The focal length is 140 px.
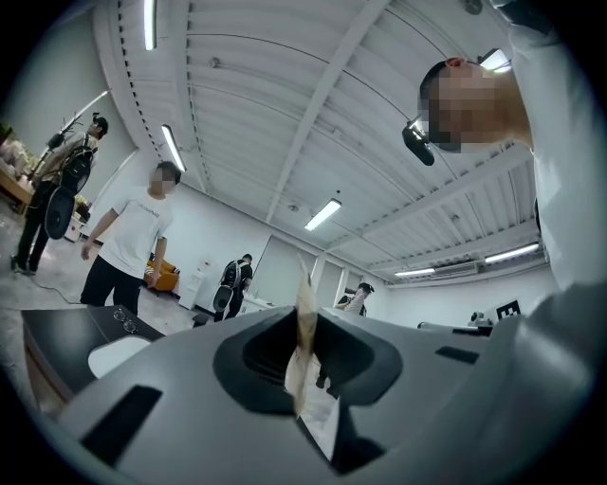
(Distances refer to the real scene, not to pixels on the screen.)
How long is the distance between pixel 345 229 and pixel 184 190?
4297mm

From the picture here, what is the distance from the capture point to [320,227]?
3.488 m

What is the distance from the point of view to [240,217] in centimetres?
362.0

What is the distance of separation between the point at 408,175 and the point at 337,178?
100.0 cm

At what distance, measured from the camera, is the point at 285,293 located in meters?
3.633

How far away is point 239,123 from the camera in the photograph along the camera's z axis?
1555mm

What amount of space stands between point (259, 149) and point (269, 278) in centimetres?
290.6

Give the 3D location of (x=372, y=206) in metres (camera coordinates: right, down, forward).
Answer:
(1.175, -0.592, 2.276)

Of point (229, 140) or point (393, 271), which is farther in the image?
point (393, 271)

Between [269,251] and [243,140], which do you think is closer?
[243,140]

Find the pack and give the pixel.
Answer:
(305, 314)

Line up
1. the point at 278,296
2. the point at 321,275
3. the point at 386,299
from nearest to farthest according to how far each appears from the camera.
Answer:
the point at 278,296, the point at 321,275, the point at 386,299

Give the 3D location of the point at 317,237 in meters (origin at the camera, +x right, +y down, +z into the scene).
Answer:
(0.388, -0.092, 4.010)

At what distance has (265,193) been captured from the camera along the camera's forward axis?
292.6cm

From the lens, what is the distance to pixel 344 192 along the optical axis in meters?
2.235

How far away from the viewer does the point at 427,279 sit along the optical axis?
136.57 inches

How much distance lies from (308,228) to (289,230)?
96.6cm

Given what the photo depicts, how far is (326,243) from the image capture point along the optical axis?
412.8 centimetres
